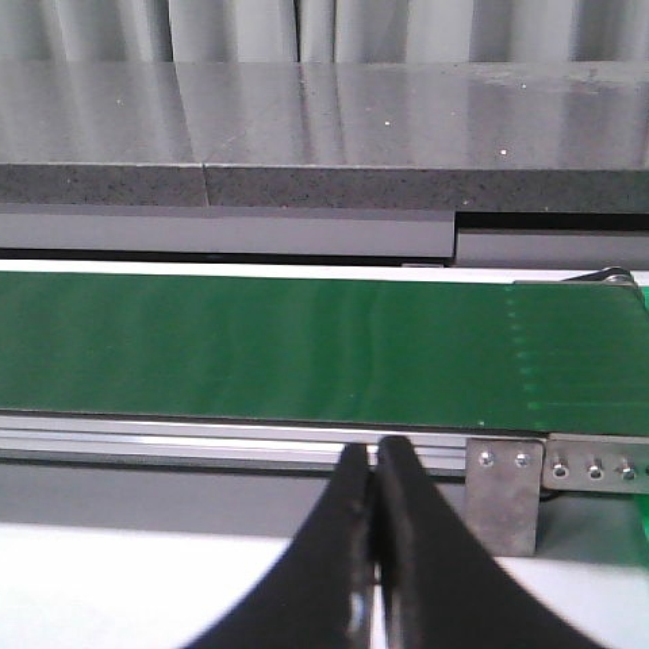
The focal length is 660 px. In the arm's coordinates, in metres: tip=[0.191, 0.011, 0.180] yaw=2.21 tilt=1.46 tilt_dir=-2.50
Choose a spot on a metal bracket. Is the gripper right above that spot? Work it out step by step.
Metal bracket: pixel (503, 494)
Where the gripper would land: below the image
Error right in the image ≈ 0.055 m
Error up in the image ≈ 0.145 m
Image right, in the arm's axes = (cos(yaw), sin(yaw)) = (cos(2.21), sin(2.21)) = (-0.597, 0.803)
Image up, in the arm's axes = (-sin(yaw), cos(yaw)) = (-0.803, -0.597)
Move = error right * image right + error up * image up = 0.055 * (-0.597, 0.803) + 0.145 * (-0.803, -0.597) = (-0.149, -0.042) m
New position = tip + move = (0.191, 0.011) + (-0.149, -0.042) = (0.042, -0.031) m
Length of the move = sqrt((-0.149)^2 + (-0.042)^2) = 0.155 m
Lined up (within 0.02 m)? 0.155 >= 0.02, so no
